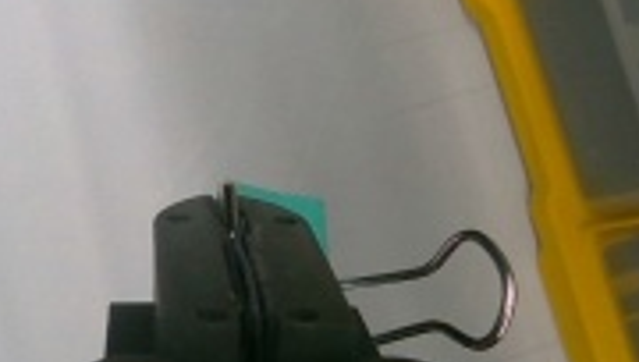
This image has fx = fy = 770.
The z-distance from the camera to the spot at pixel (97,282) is 32 cm.
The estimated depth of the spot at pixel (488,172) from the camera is 37 cm.
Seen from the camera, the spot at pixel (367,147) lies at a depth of 36 cm.
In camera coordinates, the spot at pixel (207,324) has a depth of 8 cm.
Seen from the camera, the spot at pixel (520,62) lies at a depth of 36 cm.
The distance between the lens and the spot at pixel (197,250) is 11 cm.
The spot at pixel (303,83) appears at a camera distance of 36 cm.
